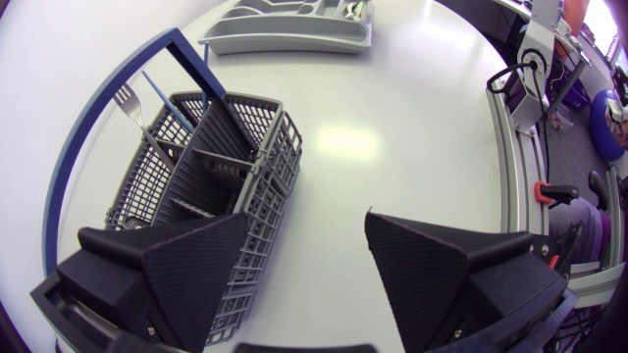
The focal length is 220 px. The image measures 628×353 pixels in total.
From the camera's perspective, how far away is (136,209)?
193 millimetres

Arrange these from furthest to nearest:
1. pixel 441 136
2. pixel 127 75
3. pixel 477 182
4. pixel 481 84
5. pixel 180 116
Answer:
pixel 481 84
pixel 441 136
pixel 477 182
pixel 180 116
pixel 127 75

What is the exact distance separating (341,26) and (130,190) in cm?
44.9

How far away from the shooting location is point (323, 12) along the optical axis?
0.443 metres

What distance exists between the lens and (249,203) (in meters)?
0.156

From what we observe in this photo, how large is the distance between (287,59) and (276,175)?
0.286 meters

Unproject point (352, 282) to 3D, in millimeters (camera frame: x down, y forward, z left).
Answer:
(135, 214, -53)

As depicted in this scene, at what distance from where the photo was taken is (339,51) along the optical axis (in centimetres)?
37.3

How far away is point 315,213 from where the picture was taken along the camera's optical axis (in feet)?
0.842

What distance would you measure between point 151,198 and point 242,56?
34.0cm

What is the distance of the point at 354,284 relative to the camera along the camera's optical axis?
213mm

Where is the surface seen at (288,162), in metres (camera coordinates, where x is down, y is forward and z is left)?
(0.002, 0.213, 0.015)

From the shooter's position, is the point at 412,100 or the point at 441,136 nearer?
the point at 441,136

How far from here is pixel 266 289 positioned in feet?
0.728

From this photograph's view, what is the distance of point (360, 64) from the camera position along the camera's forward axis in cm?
36.1

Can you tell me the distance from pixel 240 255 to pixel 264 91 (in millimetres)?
282

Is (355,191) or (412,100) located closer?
(355,191)

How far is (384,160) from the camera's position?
274 millimetres

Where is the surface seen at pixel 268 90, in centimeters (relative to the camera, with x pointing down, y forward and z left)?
(-11.7, 36.0, 6.2)

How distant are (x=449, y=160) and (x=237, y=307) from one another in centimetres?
31.0

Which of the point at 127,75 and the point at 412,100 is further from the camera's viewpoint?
the point at 412,100

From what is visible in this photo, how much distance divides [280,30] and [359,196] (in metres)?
0.387

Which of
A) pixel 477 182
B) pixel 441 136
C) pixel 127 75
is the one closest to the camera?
pixel 127 75
